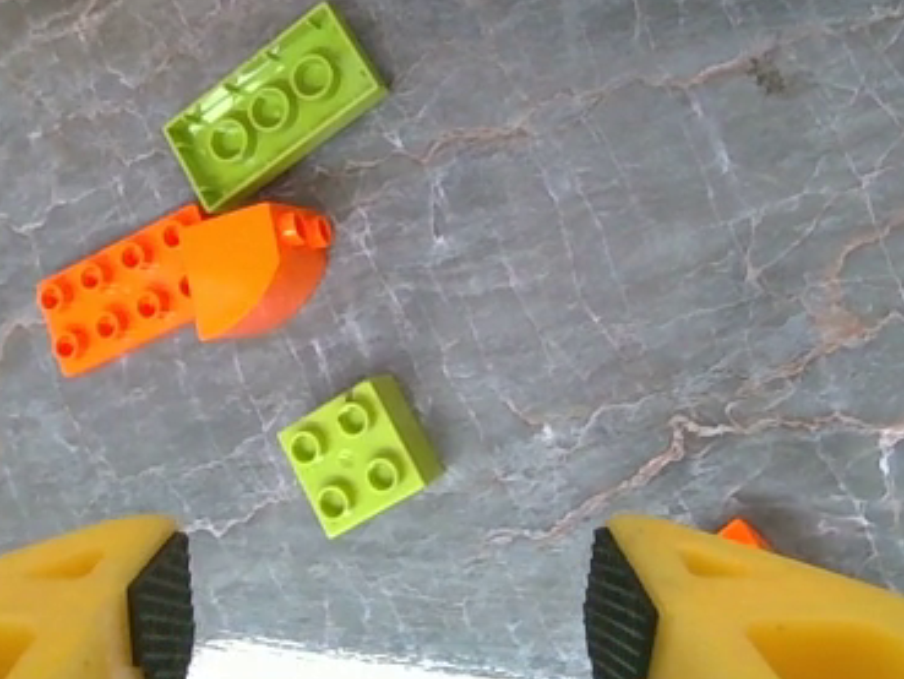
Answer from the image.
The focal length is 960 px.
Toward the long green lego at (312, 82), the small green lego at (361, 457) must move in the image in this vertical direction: up.
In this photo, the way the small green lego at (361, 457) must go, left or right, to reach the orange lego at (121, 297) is left.
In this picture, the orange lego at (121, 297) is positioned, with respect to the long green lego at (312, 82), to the left.
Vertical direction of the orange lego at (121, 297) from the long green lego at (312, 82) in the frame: down
